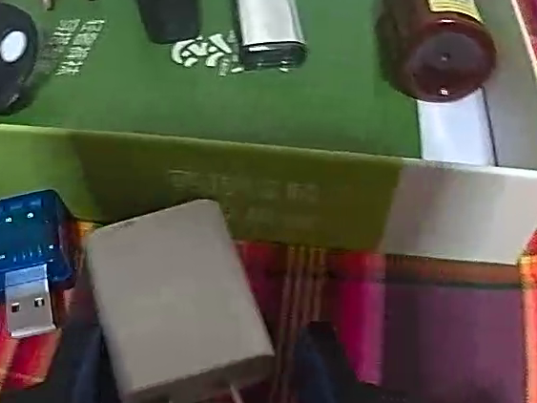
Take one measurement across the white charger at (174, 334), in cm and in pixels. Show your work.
True size ≈ 3.0 cm
Edges: (108, 353), (259, 310)
Apparent size = √((259 - 108)² + (353 - 310)²) = 157 px
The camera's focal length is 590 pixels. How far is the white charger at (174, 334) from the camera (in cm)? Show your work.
Distance from the camera = focal length × true size / apparent size = 590 × 3.0 / 157 = 11.3 cm
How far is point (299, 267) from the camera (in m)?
0.14
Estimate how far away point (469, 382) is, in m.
0.12
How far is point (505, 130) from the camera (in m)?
0.14
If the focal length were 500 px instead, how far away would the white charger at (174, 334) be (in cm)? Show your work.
Distance from the camera = focal length × true size / apparent size = 500 × 3.0 / 157 = 9.6 cm
